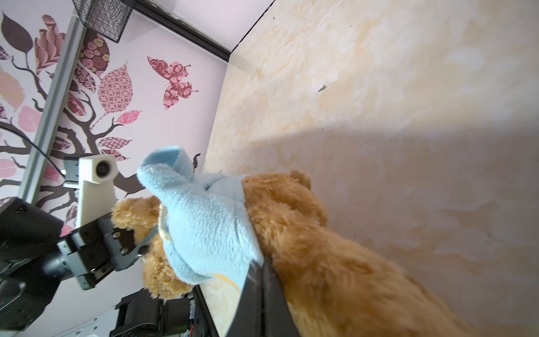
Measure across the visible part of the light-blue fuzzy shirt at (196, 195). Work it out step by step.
Actual size ≈ 8.6 cm
Edge pixels: (179, 147), (227, 277)
Size in the image = √((227 - 179)² + (277 - 147)²) = 139 px
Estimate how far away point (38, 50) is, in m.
0.531
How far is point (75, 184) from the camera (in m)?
0.232
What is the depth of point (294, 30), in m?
0.369
